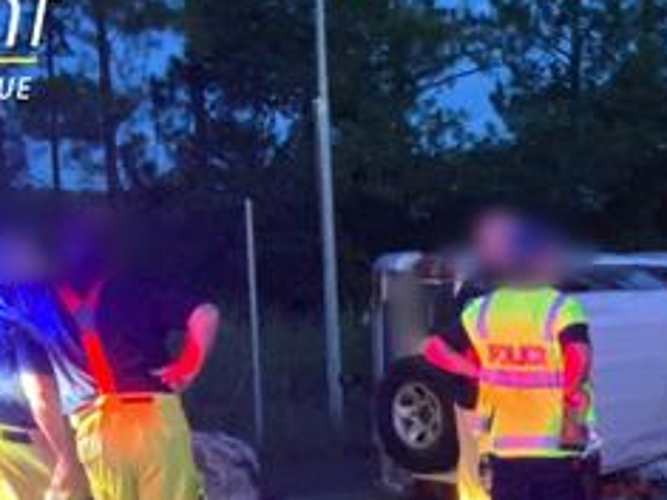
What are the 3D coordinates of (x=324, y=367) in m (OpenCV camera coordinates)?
(-0.07, 1.11, 13.02)

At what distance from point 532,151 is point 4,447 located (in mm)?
13726

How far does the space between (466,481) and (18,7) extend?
1134cm

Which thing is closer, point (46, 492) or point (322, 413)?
point (46, 492)

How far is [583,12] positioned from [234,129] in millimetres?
7189

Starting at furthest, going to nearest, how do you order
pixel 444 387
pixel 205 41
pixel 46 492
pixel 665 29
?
1. pixel 665 29
2. pixel 205 41
3. pixel 444 387
4. pixel 46 492

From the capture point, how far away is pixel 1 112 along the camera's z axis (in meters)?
15.6

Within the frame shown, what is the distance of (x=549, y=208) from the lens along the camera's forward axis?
836cm

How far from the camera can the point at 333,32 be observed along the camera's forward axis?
1828 cm

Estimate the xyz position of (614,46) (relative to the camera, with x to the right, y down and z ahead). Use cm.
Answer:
(448, -324, 2192)

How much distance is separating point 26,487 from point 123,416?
0.58 metres

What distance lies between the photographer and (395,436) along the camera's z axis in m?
8.14

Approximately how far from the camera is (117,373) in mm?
5060

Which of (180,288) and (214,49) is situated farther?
(214,49)

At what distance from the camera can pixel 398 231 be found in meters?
18.4

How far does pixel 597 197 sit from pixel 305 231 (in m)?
3.71

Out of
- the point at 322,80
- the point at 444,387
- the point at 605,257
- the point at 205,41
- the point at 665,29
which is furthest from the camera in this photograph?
the point at 665,29

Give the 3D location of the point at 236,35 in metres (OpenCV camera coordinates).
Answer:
(-1.16, -2.63, 17.52)

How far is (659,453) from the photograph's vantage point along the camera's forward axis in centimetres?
896

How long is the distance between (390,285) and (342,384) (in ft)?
7.88

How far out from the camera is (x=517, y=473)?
17.7 ft

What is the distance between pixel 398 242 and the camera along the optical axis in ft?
60.1

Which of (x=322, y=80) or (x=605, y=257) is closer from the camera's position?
(x=605, y=257)
